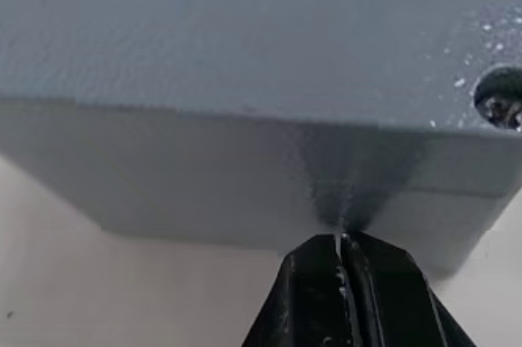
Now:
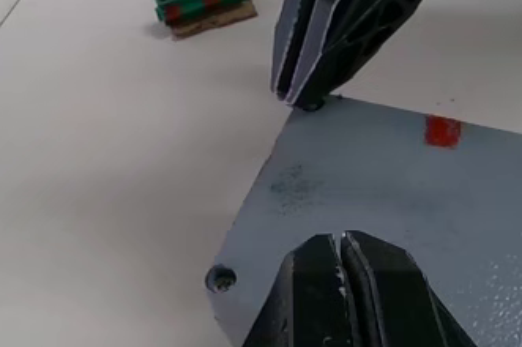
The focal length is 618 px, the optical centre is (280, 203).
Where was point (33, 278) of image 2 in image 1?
out of view
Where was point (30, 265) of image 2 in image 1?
out of view
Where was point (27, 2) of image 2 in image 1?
out of view
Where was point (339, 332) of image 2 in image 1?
on the gripper
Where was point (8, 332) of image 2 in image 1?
out of view
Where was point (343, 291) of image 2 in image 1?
on the gripper
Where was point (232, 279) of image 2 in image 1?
out of view
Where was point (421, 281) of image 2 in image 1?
on the gripper
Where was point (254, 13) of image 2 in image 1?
out of view
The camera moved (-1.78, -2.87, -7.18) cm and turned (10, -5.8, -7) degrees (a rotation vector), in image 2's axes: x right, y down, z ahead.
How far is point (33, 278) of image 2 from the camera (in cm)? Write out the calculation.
In image 1: out of view, so can't triangulate
Depth ≈ 21.3 cm
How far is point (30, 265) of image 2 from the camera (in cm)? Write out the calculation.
In image 1: out of view, so can't triangulate
Depth ≈ 21.6 cm
